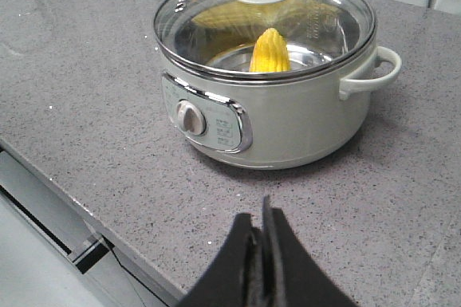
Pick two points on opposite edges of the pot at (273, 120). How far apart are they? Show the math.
True span ≈ 24.4 cm
Edges: (168, 114), (373, 13)
Apparent span = sqrt((373 - 168)^2 + (114 - 13)^2) = 229 px
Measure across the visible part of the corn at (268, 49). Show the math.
True span ≈ 4.0 cm
Edges: (254, 50), (286, 49)
Apparent span = sqrt((286 - 254)^2 + (50 - 49)^2) = 32 px
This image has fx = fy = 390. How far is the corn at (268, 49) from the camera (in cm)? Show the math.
Depth = focal length * true span / apparent span = 390 * 4.0 / 32 = 48.8 cm
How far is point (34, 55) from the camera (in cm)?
68.0
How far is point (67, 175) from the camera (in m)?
0.468
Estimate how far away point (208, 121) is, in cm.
38.7
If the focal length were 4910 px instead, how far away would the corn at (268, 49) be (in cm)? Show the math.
Depth = focal length * true span / apparent span = 4910 * 4.0 / 32 = 613.8 cm
